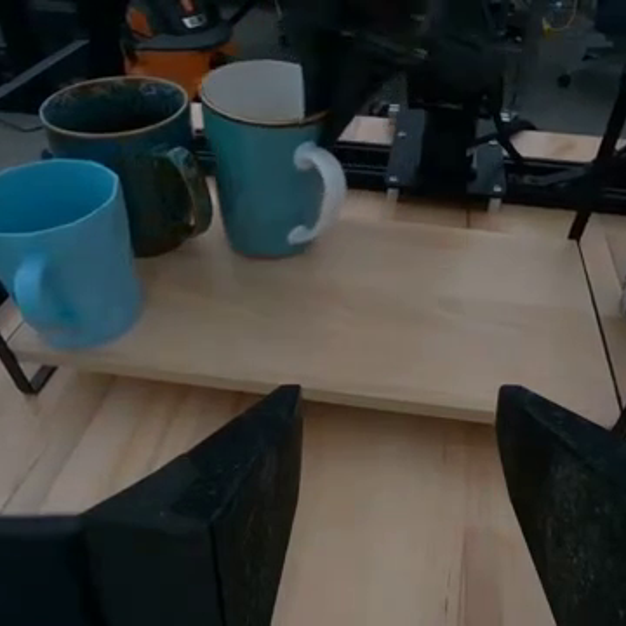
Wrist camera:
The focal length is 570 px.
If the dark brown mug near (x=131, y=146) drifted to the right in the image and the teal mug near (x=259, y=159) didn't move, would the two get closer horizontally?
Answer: yes
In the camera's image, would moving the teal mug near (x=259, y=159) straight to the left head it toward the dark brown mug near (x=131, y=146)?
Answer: yes
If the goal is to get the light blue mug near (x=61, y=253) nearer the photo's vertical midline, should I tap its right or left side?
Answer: left
